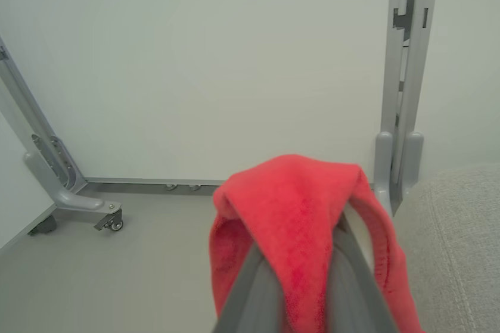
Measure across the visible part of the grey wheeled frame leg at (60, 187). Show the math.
Real size ≈ 29.2 cm
Endpoints: (27, 166), (121, 225)
Size in the image = √((121 − 27)² + (225 − 166)²) = 111 px
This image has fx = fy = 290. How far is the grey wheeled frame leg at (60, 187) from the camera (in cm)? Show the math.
Depth = focal length × real size / size in the image = 290 × 29.2 / 111 = 76.3 cm
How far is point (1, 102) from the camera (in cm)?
69.7
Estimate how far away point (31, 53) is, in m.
0.73
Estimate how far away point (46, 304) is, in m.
0.67
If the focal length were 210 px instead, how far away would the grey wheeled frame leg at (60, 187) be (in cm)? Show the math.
Depth = focal length × real size / size in the image = 210 × 29.2 / 111 = 55.2 cm
